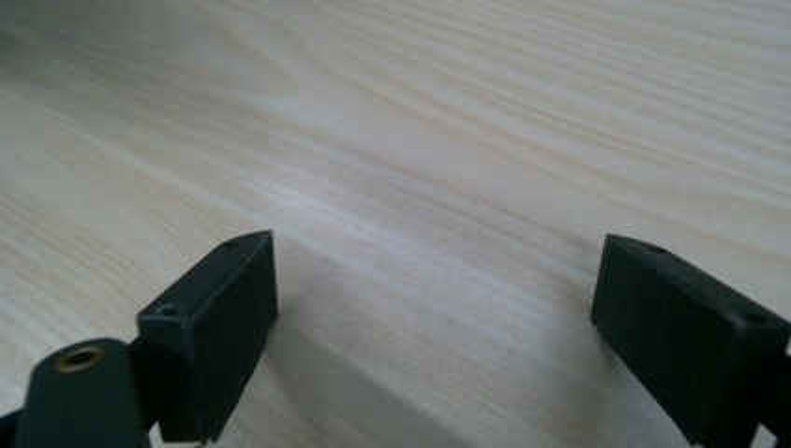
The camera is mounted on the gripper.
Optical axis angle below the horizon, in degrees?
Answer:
Roughly 61 degrees
